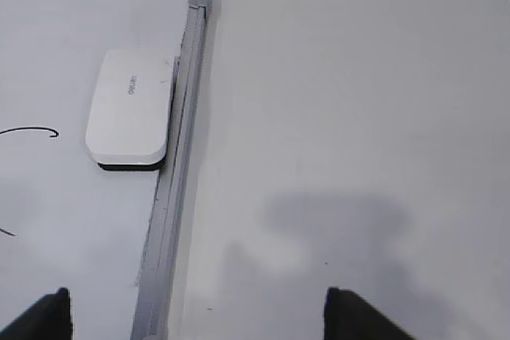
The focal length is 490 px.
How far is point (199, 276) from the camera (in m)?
0.341
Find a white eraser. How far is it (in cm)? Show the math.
Position in the image: (128, 129)
Endpoints: (92, 104), (168, 113)
Size in pixels = √((168 - 92)² + (113 - 104)²) = 77 px
Real size ≈ 6.1 cm
Depth = focal length · real size / size in pixels = 490 · 6.1 / 77 = 38.8 cm
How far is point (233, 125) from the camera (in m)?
0.425
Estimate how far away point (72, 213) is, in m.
0.363
